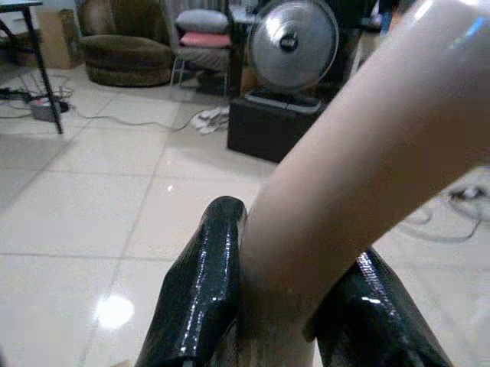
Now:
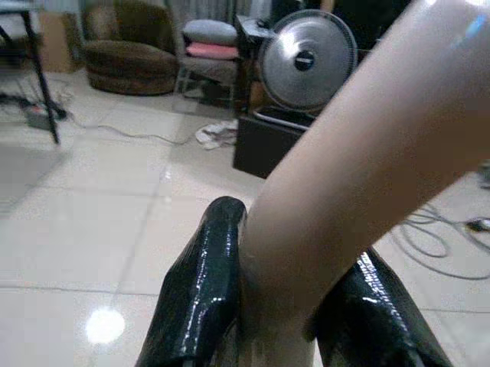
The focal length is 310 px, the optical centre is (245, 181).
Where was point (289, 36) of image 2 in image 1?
[275, 20]
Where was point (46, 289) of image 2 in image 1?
[57, 258]
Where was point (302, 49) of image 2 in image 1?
[287, 31]
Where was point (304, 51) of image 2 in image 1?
[289, 34]
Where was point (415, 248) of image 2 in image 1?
hidden
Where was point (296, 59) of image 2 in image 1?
[282, 41]
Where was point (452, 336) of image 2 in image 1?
[428, 289]
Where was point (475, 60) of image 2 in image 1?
on the gripper
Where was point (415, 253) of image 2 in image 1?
hidden
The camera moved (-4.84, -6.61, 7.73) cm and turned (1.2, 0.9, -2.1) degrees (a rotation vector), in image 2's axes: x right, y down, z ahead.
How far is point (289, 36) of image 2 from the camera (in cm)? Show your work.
In image 1: (275, 20)
Lens distortion: small
With the camera's turn undone = (275, 20) rotated by (-1.2, -0.9, 2.1) degrees = (275, 29)
Disparity in x = 275 − 289 = -14 px
Pixels from centre = 275 − 245 = 30 px
Depth = (focal length × move right − pixels from centre × move ahead) ÷ disparity = (310 × (-4.84) − 30 × 7.73) ÷ (-14) = (-1500.4 − 231.9) ÷ (-14) = -1732.3 ÷ (-14) = 123.7 cm
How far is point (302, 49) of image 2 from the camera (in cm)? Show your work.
In image 1: (287, 31)
Lens distortion: small
With the camera's turn undone = (287, 31) rotated by (-1.2, -0.9, 2.1) degrees = (287, 41)
Disparity in x = 287 − 302 = -15 px
Pixels from centre = 287 − 245 = 42 px
Depth = (focal length × move right − pixels from centre × move ahead) ÷ disparity = (310 × (-4.84) − 42 × 7.73) ÷ (-15) = (-1500.4 − 324.66) ÷ (-15) = -1825.06 ÷ (-15) = 121.7 cm
